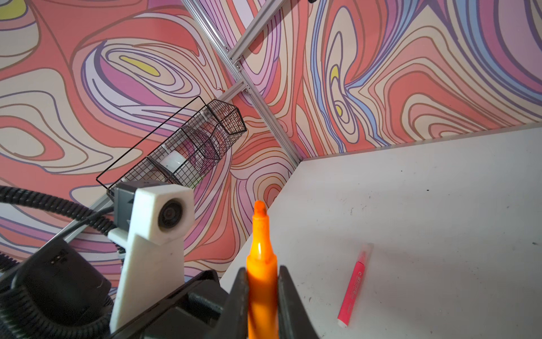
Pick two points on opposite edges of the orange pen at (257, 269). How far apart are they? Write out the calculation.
True size ~ 1.5 cm
Edge pixels: (246, 270), (277, 269)
Size in pixels = sqrt((277 - 246)**2 + (270 - 269)**2) = 31 px
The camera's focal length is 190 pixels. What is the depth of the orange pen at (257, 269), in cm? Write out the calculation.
Distance from the camera = focal length * true size / size in pixels = 190 * 1.5 / 31 = 9.2 cm
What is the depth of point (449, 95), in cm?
40.5
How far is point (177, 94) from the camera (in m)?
0.598
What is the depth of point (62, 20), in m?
0.463
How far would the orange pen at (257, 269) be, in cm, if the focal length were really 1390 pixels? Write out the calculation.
Distance from the camera = focal length * true size / size in pixels = 1390 * 1.5 / 31 = 67.3 cm
